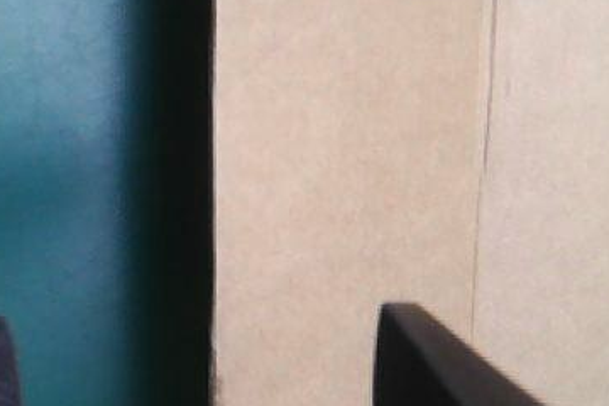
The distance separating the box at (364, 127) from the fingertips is 124 mm.
